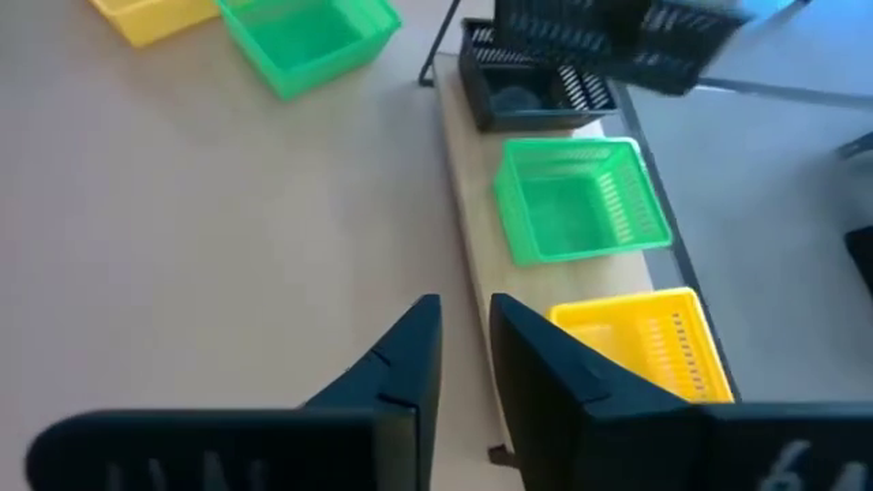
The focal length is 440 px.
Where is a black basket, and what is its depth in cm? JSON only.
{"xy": [528, 96], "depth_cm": 49.2}
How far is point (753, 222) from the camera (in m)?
1.85
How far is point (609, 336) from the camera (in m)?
0.41
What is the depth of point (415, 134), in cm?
48.3
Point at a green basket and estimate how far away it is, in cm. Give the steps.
Pixel: (577, 202)
Edges: (498, 206), (649, 183)
Apparent span = sqrt((649 - 498)^2 + (206 - 183)^2) = 153 px
Actual span: about 14.9 cm
Distance = focal length * actual span / apparent span = 440 * 14.9 / 153 = 42.8 cm
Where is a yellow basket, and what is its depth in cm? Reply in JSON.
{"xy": [644, 329], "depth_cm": 41.5}
